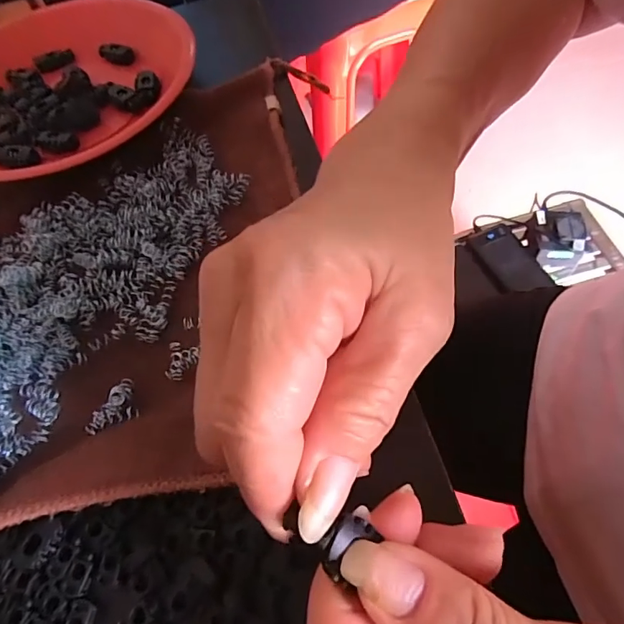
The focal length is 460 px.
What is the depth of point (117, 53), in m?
0.359
